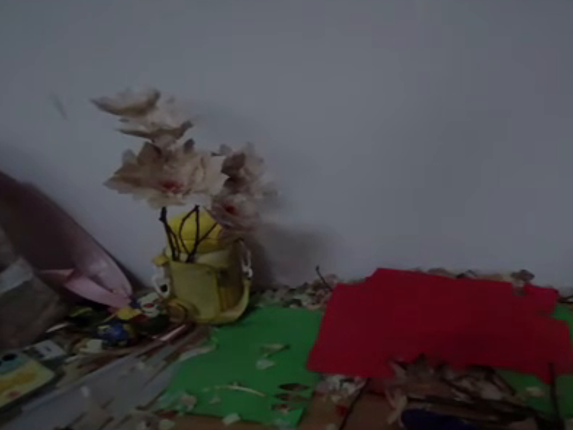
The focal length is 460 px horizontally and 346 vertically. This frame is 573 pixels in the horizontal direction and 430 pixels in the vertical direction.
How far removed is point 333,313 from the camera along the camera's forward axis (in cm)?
55.7

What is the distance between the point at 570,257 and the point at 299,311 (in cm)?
41.2

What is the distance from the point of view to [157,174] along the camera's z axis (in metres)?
0.384

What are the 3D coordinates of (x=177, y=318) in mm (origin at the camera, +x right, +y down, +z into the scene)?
(-128, 170, 575)

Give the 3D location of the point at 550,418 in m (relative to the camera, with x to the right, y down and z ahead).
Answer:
(0.252, 0.262, 0.382)

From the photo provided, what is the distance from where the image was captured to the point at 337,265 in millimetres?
681

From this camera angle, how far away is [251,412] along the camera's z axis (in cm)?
43.8

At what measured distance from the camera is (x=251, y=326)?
58.7cm

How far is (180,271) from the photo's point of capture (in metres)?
0.589

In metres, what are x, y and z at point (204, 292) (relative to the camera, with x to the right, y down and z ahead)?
(-0.099, 0.133, 0.593)

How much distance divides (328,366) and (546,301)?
30.4cm

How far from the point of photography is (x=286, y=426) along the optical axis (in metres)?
0.417

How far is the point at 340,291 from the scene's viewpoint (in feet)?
1.944

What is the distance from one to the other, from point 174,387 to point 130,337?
0.396 feet

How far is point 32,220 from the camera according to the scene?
71.2cm

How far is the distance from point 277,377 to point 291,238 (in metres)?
0.268
